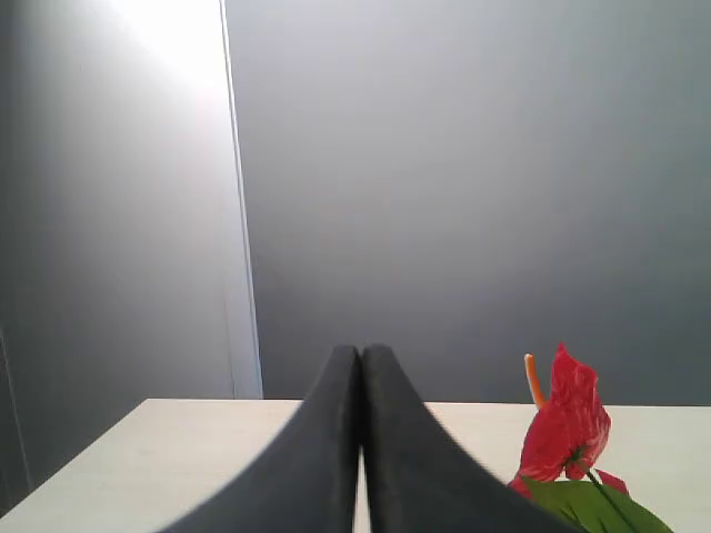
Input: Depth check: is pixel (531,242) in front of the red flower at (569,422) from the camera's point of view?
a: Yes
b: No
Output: b
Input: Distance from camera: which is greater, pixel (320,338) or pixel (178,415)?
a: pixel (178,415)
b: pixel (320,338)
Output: b
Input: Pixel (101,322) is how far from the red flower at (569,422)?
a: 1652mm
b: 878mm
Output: b
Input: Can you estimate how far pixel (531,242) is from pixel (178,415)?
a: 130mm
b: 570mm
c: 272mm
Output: b
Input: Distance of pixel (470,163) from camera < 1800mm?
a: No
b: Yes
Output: b
